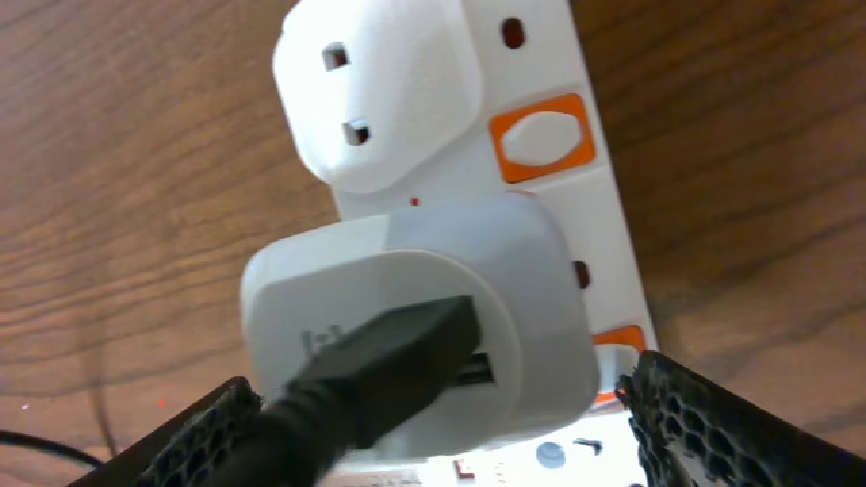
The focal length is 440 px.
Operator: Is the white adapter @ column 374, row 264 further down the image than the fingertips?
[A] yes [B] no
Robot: [B] no
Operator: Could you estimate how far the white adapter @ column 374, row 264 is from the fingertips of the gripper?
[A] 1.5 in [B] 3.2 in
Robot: [A] 1.5 in
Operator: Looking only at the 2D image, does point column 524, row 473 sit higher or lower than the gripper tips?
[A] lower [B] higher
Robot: [A] lower
